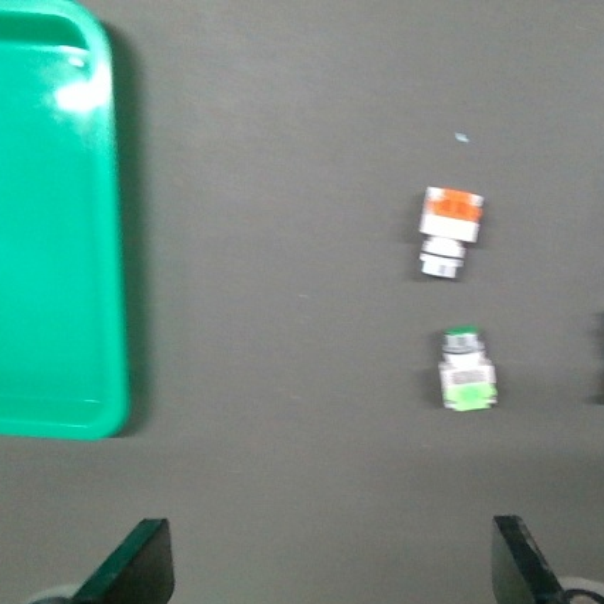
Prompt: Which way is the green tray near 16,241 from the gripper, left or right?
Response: left

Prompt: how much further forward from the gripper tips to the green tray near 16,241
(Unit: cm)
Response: 29.1 centimeters

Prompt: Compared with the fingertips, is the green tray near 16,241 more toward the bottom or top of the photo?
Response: top

